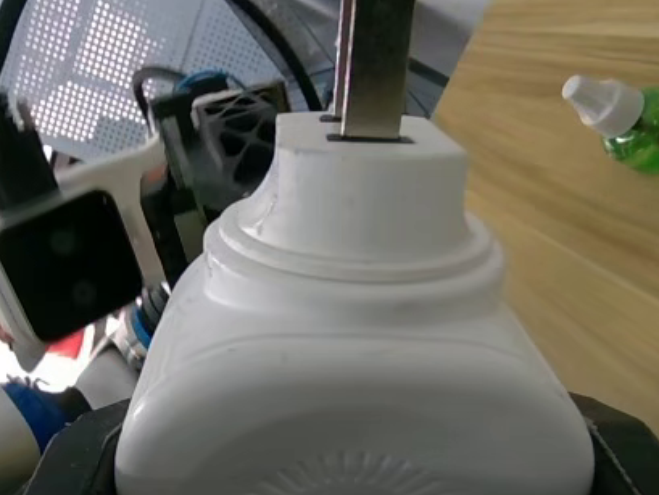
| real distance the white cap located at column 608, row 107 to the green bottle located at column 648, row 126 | 0.03 m |
